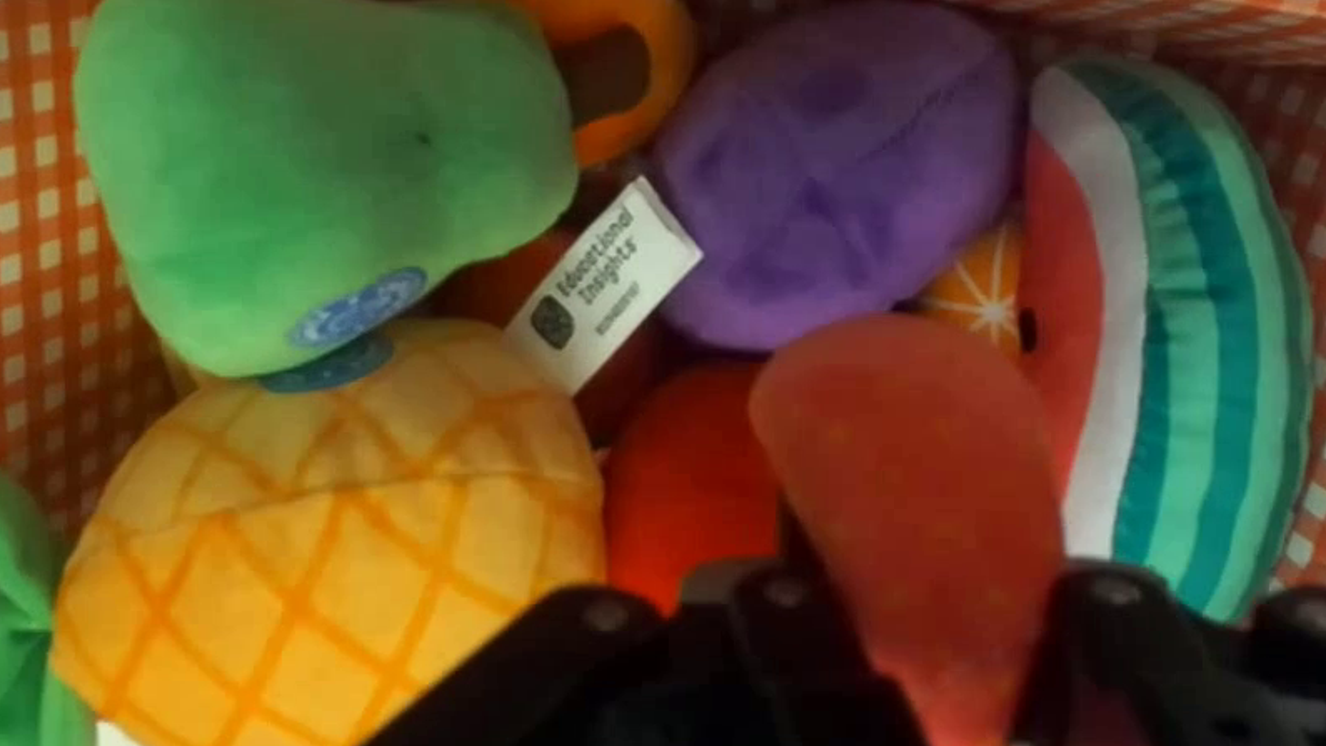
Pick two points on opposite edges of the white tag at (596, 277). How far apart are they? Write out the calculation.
Real size ≈ 2.0 cm
Edge pixels: (569, 252), (642, 320)
Size in the image = √((642 - 569)² + (320 - 252)²) = 100 px
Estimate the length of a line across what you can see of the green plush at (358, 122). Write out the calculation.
Real size ≈ 7.9 cm
Edge pixels: (104, 209), (551, 57)
Size in the image = √((551 - 104)² + (209 - 57)²) = 472 px
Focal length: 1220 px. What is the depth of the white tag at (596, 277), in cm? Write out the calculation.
Distance from the camera = focal length × real size / size in the image = 1220 × 2.0 / 100 = 24.4 cm
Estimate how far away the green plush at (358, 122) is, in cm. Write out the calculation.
Distance from the camera = focal length × real size / size in the image = 1220 × 7.9 / 472 = 20.4 cm
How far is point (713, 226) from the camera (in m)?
0.233
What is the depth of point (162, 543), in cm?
20.2
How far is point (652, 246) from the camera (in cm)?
23.7
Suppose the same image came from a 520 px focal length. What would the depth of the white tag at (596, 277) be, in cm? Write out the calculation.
Distance from the camera = focal length × real size / size in the image = 520 × 2.0 / 100 = 10.4 cm
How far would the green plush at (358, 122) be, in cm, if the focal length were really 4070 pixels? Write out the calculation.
Distance from the camera = focal length × real size / size in the image = 4070 × 7.9 / 472 = 68.1 cm
